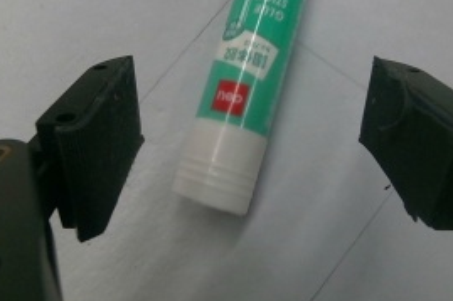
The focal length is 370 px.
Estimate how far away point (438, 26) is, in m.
0.14
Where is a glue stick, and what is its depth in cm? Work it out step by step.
Location: (226, 145)
Edge pixels: (216, 58), (284, 78)
Apparent size = √((284 − 216)² + (78 − 58)²) = 71 px
Physical size ≈ 2.3 cm
Depth = focal length × physical size / apparent size = 370 × 2.3 / 71 = 12.0 cm
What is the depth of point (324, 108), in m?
0.13
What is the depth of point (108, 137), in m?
0.09
